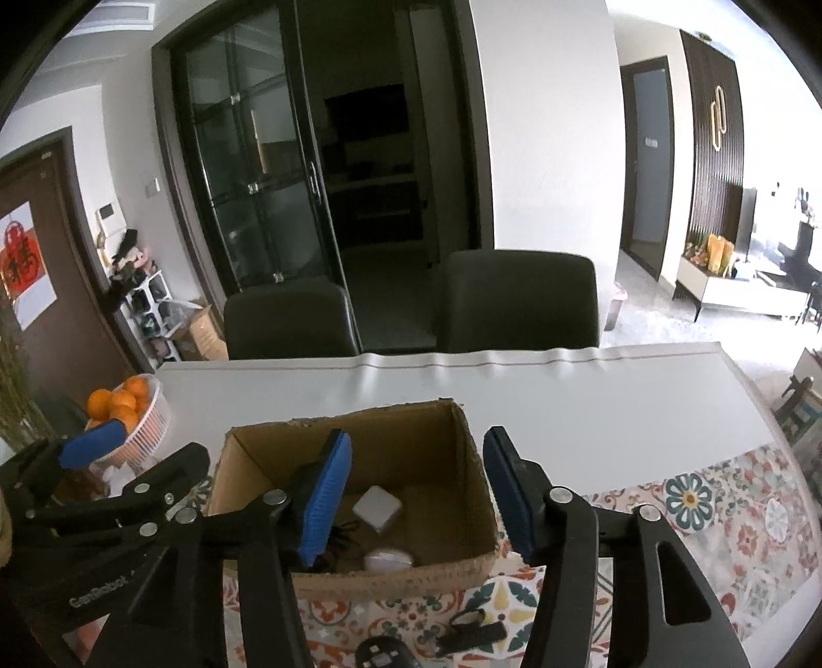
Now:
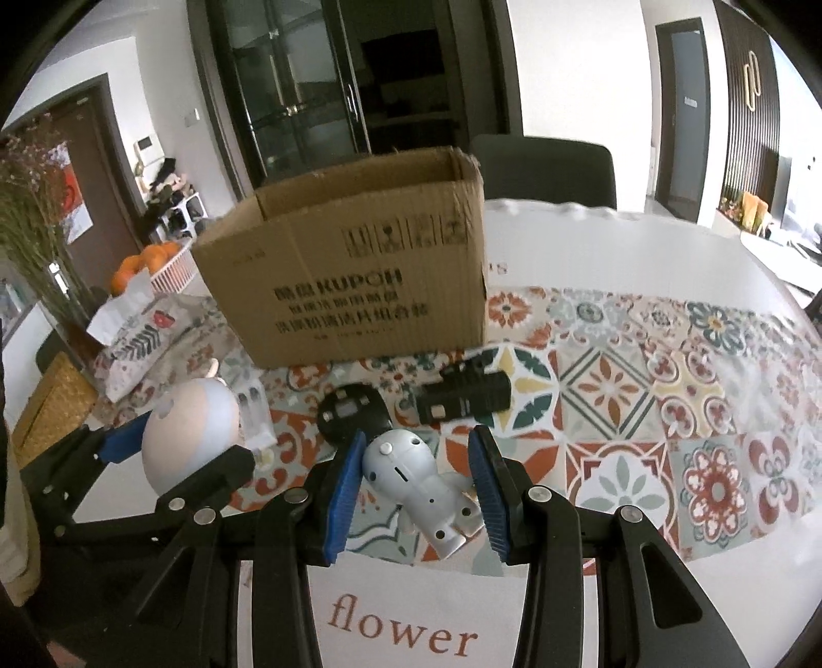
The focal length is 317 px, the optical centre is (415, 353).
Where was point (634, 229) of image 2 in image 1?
[620, 378]
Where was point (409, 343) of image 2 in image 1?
[419, 596]
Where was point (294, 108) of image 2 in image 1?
[255, 186]
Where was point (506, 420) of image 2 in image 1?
[502, 646]
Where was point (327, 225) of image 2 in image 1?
[350, 583]
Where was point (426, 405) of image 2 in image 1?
[443, 654]
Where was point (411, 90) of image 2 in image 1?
[374, 151]
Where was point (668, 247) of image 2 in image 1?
[653, 398]
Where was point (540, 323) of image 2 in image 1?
hidden
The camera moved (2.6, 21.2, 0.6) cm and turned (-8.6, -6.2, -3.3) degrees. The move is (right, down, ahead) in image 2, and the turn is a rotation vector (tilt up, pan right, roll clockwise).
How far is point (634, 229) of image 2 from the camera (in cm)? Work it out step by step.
In image 1: (620, 378)
Lens distortion: too large to triangulate
Estimated depth ≈ 42.1 cm
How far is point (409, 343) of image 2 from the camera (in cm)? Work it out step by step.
In image 1: (419, 596)
Lens distortion: too large to triangulate
Estimated depth ≈ 27.5 cm
